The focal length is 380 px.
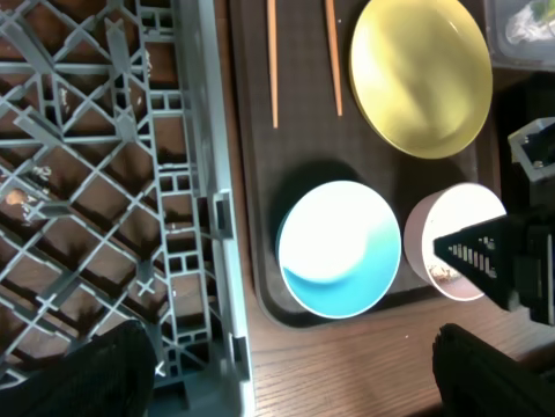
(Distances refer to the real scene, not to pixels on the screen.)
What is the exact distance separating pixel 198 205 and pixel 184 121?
71 mm

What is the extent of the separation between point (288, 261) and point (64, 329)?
0.625ft

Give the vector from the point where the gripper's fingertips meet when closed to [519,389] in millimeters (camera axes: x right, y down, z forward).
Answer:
(38, -3, -34)

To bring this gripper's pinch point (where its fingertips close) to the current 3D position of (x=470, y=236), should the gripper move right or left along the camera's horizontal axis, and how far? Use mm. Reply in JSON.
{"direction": "right", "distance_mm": 144}

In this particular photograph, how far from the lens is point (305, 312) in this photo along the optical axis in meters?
0.367

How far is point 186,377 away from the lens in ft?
1.036

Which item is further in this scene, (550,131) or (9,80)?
(9,80)

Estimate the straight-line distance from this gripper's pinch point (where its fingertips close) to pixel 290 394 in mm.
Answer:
309

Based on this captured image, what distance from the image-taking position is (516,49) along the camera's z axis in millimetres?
437

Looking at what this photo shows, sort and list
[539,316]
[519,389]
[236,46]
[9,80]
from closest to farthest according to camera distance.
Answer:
[519,389] < [539,316] < [9,80] < [236,46]

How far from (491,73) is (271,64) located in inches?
11.19

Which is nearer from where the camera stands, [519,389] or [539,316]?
[519,389]

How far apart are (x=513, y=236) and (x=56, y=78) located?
1.130 feet

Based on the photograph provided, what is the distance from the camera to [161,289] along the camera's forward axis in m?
0.313

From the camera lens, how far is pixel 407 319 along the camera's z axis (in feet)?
1.339

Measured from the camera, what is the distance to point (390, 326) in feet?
1.316

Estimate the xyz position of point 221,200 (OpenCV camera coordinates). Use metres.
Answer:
(-0.036, -0.005, 0.246)

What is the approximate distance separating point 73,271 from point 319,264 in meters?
0.211

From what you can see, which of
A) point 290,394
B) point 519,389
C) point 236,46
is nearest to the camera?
point 519,389

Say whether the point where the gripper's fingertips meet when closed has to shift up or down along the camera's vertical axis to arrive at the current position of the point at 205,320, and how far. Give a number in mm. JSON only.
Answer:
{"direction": "down", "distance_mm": 62}

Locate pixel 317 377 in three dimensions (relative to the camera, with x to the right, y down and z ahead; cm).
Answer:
(4.0, 16.9, 37.4)

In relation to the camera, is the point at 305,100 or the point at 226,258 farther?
the point at 305,100

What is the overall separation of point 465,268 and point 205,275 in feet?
0.695

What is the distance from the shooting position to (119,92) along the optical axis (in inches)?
11.74

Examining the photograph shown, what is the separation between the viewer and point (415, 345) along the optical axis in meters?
0.412

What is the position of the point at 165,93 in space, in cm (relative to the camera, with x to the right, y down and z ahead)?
(-9.0, -9.3, 30.8)

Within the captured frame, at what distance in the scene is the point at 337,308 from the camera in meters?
0.335
